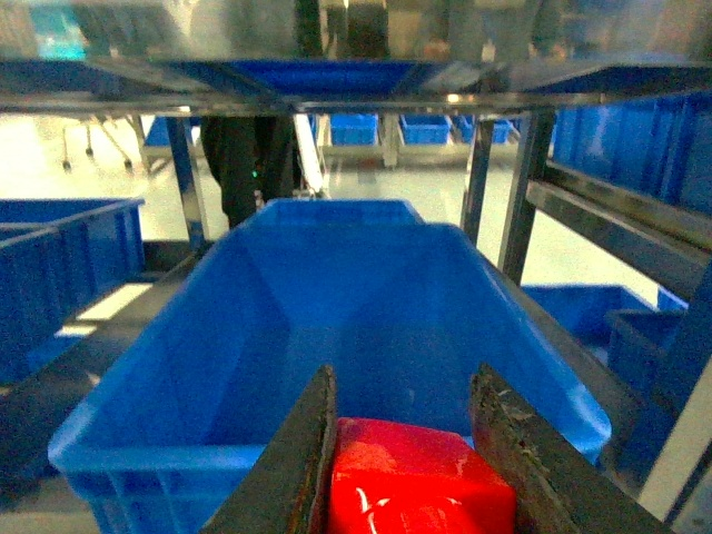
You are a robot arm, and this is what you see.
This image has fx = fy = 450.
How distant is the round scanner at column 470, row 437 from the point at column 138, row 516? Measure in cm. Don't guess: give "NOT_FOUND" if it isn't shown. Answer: NOT_FOUND
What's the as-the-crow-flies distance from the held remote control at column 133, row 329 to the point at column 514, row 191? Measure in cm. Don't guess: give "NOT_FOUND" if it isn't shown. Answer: NOT_FOUND
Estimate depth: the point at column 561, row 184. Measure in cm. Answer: ~90.4cm
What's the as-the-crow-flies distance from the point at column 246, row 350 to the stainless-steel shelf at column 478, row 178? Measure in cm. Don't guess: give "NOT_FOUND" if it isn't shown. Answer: ~66.7cm
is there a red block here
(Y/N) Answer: Y
